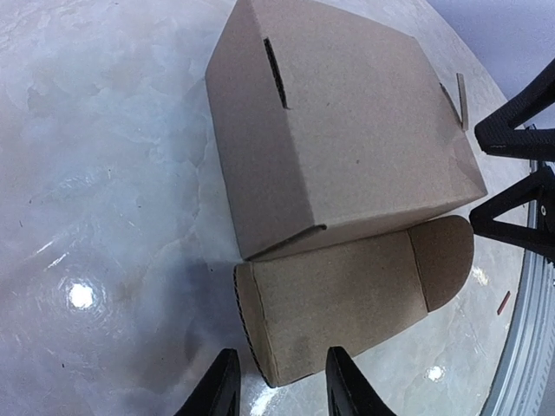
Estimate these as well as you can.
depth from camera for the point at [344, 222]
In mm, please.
approximately 84 millimetres
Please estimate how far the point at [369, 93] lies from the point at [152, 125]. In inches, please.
approximately 3.8 inches
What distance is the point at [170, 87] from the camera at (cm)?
approximately 14.2 centimetres
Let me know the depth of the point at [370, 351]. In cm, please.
approximately 14.5 centimetres
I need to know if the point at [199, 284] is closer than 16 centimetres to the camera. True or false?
true
